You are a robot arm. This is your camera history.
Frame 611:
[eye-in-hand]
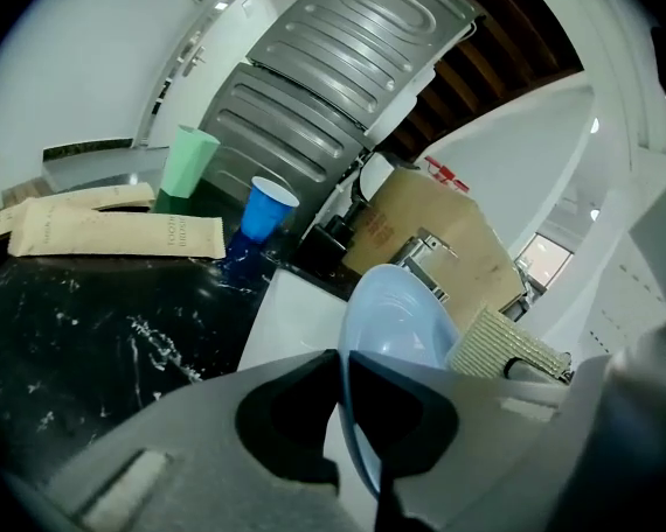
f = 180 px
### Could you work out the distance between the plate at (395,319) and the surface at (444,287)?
0.381 m

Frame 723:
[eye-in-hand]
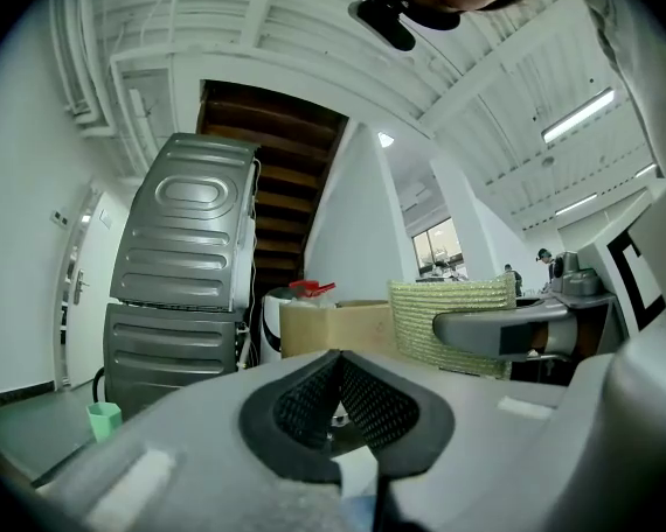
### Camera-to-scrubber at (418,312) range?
0.160 m

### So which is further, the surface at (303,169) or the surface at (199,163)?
The surface at (303,169)

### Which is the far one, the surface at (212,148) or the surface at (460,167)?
The surface at (460,167)

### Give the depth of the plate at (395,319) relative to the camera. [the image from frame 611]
0.159 m

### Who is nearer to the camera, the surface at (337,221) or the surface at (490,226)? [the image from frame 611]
The surface at (337,221)

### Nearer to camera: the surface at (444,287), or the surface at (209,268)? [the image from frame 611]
The surface at (209,268)

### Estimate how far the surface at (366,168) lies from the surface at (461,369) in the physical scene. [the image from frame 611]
1.305 m

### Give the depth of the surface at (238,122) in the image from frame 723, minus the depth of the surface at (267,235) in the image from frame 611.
0.898 m

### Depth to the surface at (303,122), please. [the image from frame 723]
1.260 m

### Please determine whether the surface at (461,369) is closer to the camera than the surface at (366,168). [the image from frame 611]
Yes

